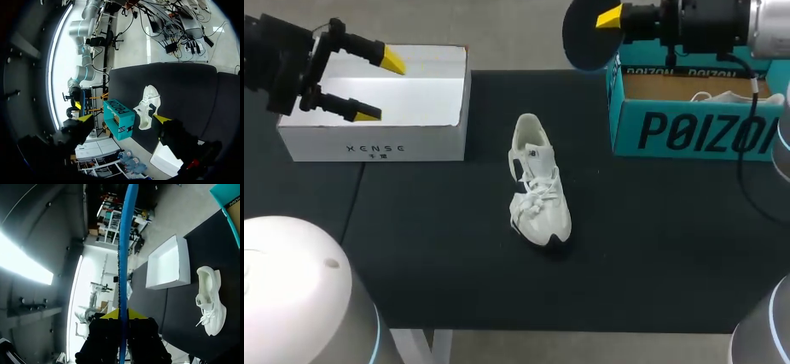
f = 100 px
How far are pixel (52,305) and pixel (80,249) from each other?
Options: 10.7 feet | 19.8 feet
10.7 feet
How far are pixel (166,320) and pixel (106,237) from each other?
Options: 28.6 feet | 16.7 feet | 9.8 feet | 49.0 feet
16.7 feet
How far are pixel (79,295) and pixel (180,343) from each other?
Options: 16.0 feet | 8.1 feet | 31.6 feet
16.0 feet
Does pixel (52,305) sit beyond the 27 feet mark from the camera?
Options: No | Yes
No
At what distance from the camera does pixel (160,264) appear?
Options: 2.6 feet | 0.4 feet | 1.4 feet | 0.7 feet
2.6 feet
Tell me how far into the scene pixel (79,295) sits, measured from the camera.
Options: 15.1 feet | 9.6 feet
15.1 feet
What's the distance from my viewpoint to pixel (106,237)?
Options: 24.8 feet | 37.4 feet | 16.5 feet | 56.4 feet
16.5 feet
